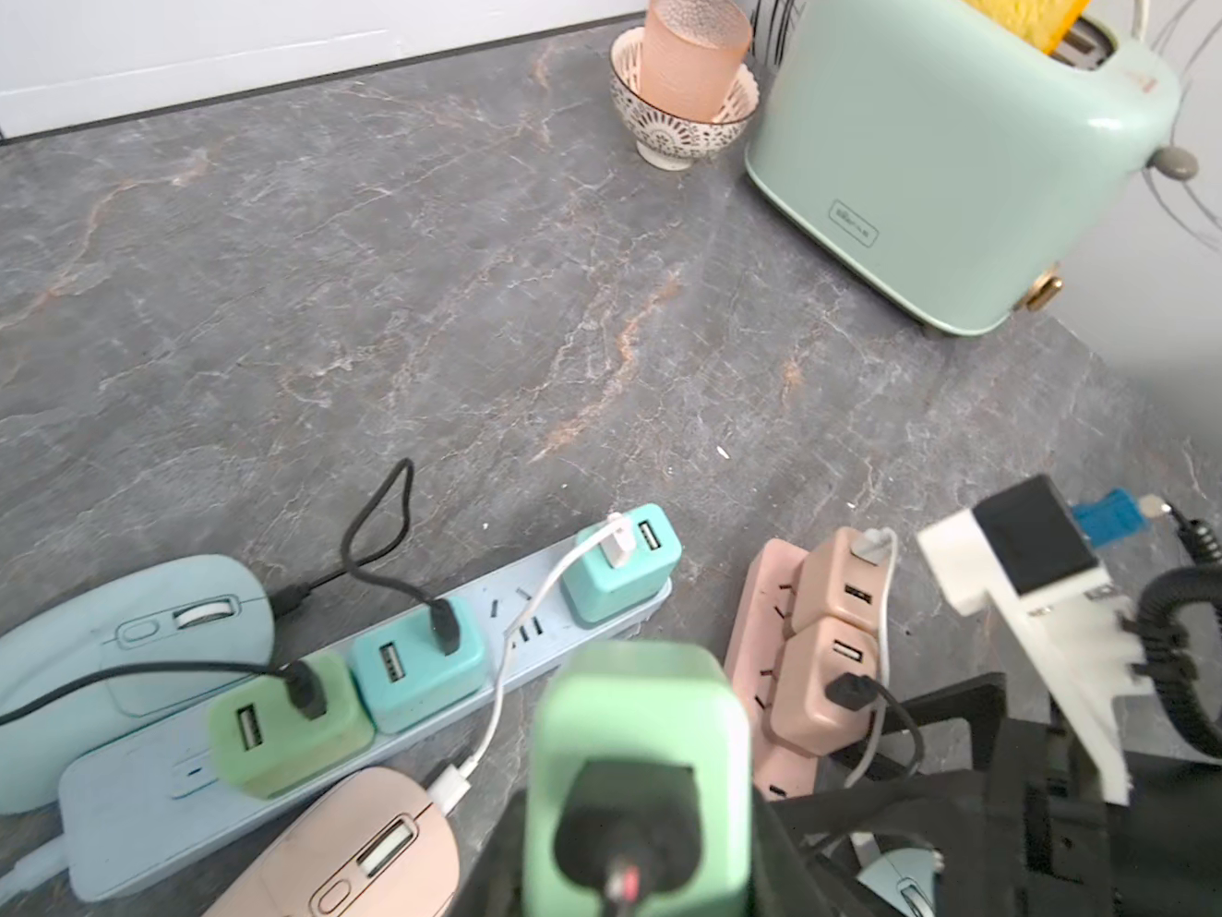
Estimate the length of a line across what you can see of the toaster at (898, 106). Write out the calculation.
Real span ≈ 22.2 cm
Opposite edges: (786, 44), (1100, 218)
Span in pixels = √((1100 - 786)² + (218 - 44)²) = 359 px
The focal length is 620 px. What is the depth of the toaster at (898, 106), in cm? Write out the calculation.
Depth = focal length × real span / span in pixels = 620 × 22.2 / 359 = 38.3 cm
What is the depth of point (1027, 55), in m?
0.340
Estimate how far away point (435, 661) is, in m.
0.208
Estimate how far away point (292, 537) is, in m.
0.291
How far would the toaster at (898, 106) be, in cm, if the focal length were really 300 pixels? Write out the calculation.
Depth = focal length × real span / span in pixels = 300 × 22.2 / 359 = 18.6 cm
